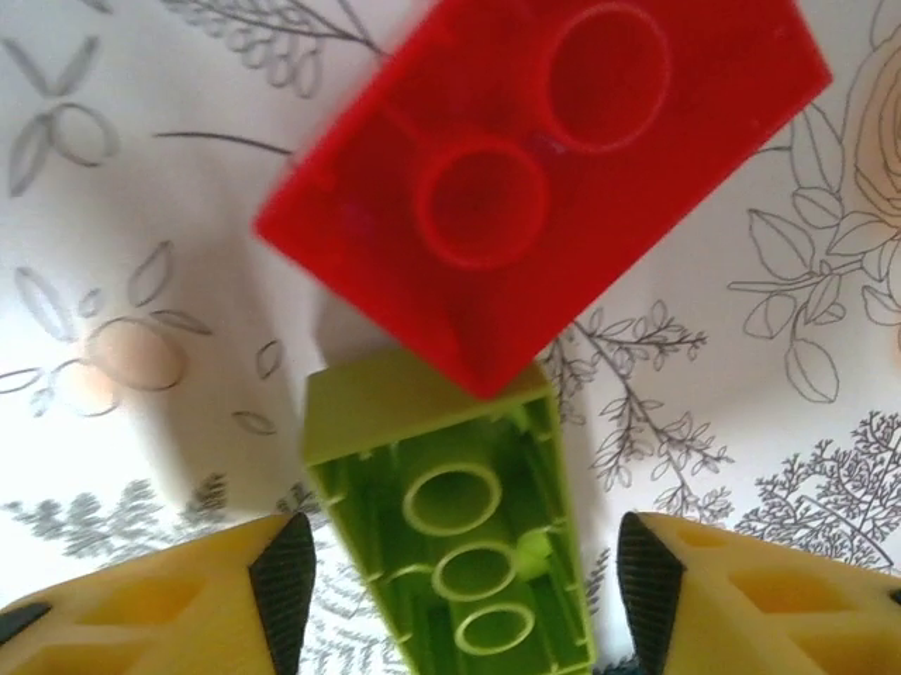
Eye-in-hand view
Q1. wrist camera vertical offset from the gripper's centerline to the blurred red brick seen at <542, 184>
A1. 2.4 inches up.

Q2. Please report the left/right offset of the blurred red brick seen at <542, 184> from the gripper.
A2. 0.3 inches right.

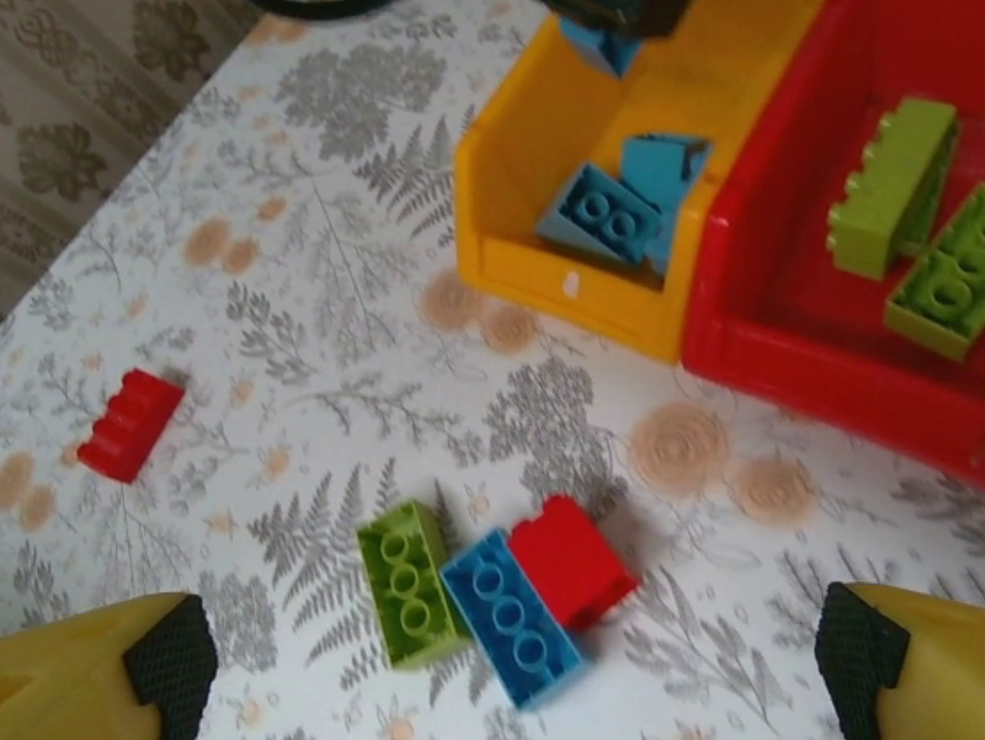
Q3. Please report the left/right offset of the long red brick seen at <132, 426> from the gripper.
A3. 8.6 inches left.

